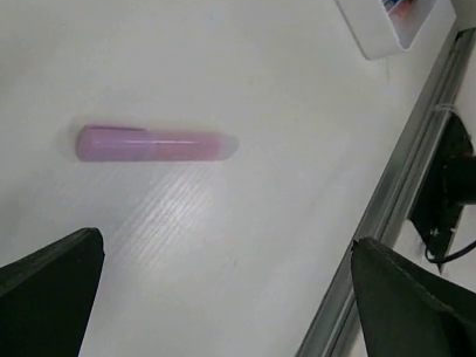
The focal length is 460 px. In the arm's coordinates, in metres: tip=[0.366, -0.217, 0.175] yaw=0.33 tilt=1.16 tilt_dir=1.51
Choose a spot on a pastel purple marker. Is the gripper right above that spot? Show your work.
Pastel purple marker: pixel (98, 142)
Going straight down, the gripper lands at: (51, 246)
Error right in the image ~ 0.019 m
Error up in the image ~ 0.063 m
Image right, in the arm's axes = (cos(yaw), sin(yaw)) = (cos(0.33), sin(0.33)) = (0.946, 0.324)
Image up, in the arm's axes = (-sin(yaw), cos(yaw)) = (-0.324, 0.946)
Move = error right * image right + error up * image up = 0.019 * (0.946, 0.324) + 0.063 * (-0.324, 0.946) = (-0.002, 0.066) m
New position = tip + move = (0.366, -0.217) + (-0.002, 0.066) = (0.364, -0.151) m
Length of the move = sqrt((-0.002)**2 + 0.066**2) = 0.066 m
Lined up (within 0.02 m)? 0.066 >= 0.02, so no
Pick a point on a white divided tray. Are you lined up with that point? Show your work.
White divided tray: pixel (381, 33)
Going straight down, the gripper lands at: (51, 246)
Error right in the image ~ 0.305 m
Error up in the image ~ 0.223 m
Image right, in the arm's axes = (cos(yaw), sin(yaw)) = (cos(0.33), sin(0.33)) = (0.946, 0.324)
Image up, in the arm's axes = (-sin(yaw), cos(yaw)) = (-0.324, 0.946)
Move = error right * image right + error up * image up = 0.305 * (0.946, 0.324) + 0.223 * (-0.324, 0.946) = (0.216, 0.310) m
New position = tip + move = (0.366, -0.217) + (0.216, 0.310) = (0.582, 0.093) m
Length of the move = sqrt(0.216**2 + 0.310**2) = 0.378 m
Lined up (within 0.02 m)? 0.378 >= 0.02, so no
